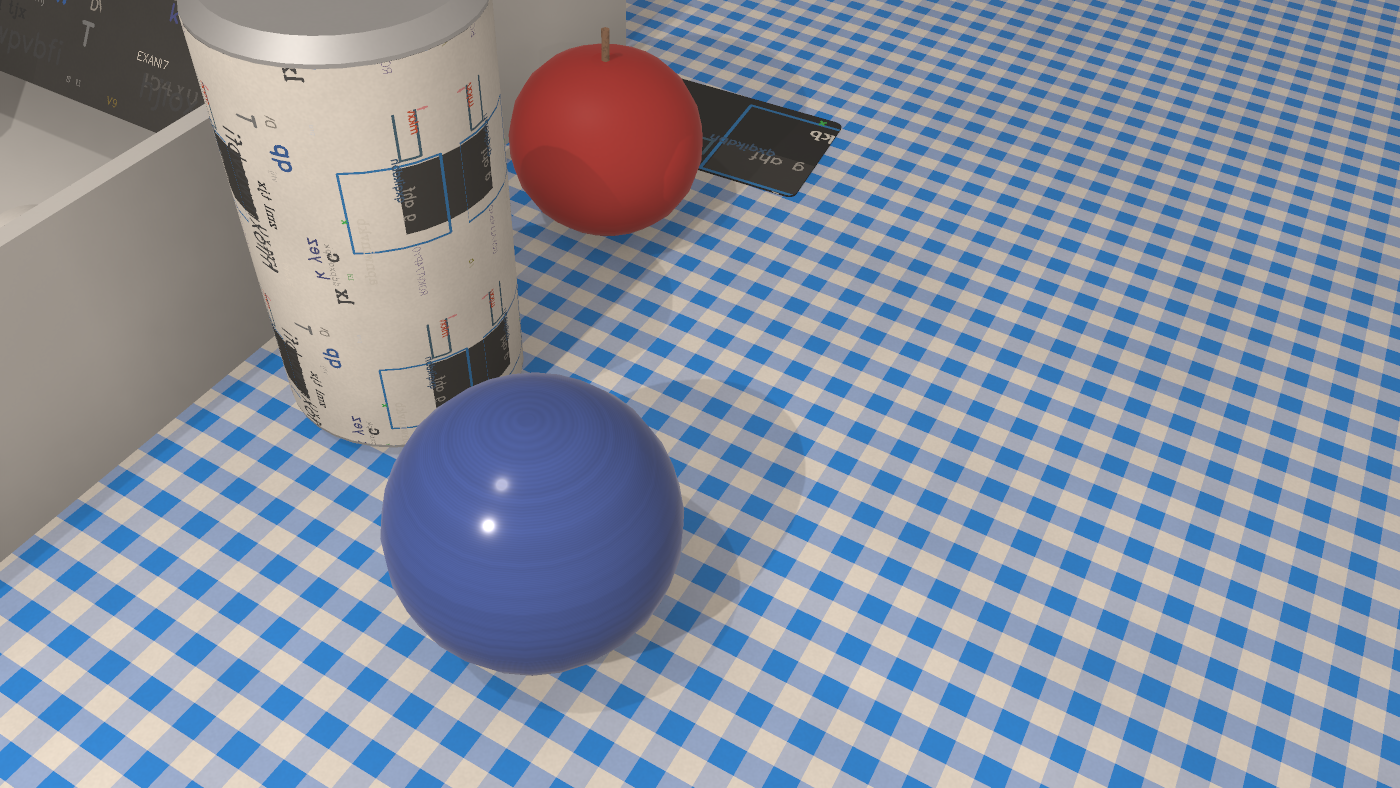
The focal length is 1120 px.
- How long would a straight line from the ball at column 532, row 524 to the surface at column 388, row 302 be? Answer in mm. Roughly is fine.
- Estimated: 80 mm.
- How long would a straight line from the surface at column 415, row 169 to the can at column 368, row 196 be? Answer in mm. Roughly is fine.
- Estimated: 12 mm.
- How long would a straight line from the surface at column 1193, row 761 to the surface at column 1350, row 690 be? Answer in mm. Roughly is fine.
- Estimated: 48 mm.
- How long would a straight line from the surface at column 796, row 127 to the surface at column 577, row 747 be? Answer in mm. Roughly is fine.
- Estimated: 263 mm.
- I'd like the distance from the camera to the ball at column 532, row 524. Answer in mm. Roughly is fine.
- Roughly 219 mm.
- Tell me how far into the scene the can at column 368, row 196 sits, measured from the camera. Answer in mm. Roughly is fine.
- About 245 mm.
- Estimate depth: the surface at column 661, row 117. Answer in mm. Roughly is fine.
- Roughly 342 mm from the viewpoint.
